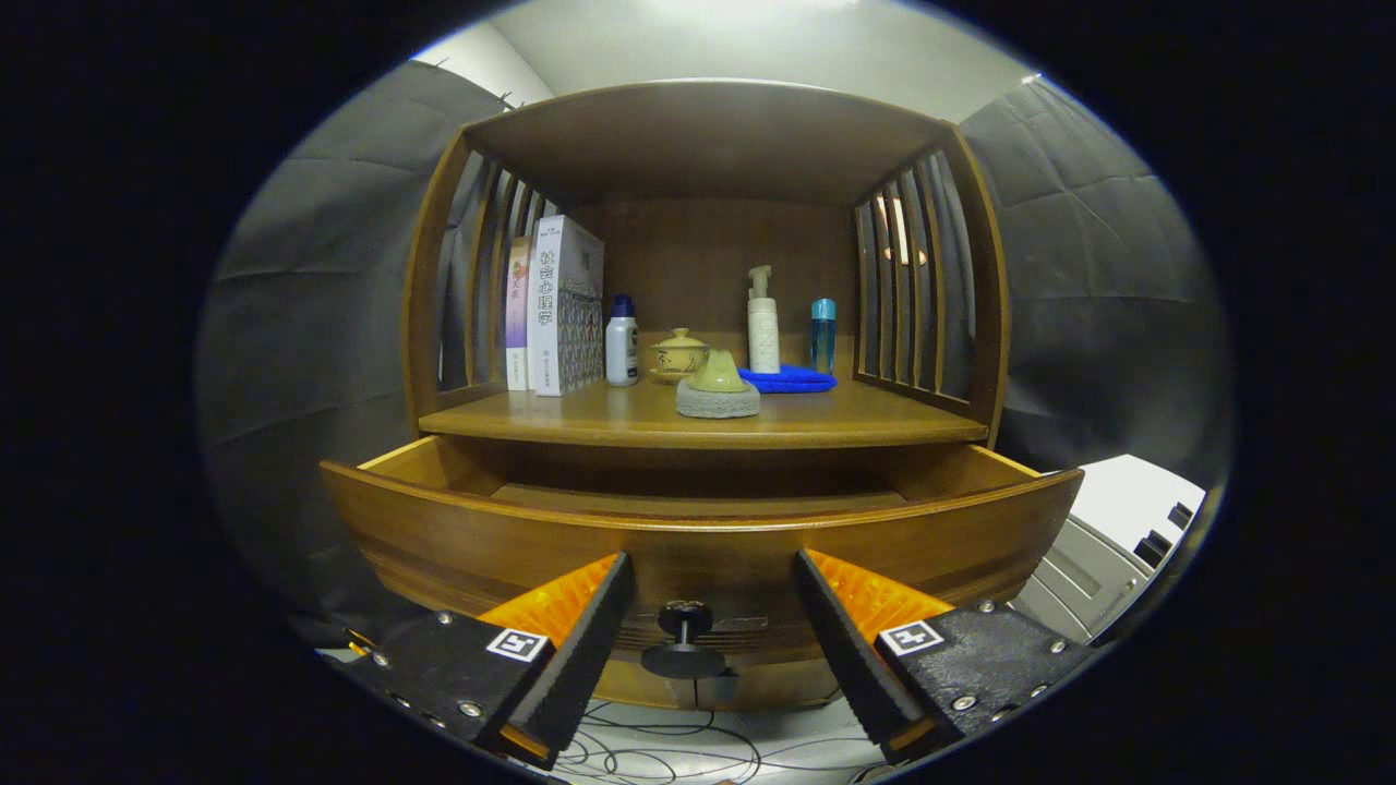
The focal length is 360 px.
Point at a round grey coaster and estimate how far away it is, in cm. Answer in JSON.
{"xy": [717, 405], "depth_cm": 30.9}
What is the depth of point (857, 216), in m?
0.504
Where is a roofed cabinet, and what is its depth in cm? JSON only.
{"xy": [710, 141], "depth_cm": 32.5}
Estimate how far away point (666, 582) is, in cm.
14.7
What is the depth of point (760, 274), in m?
0.495
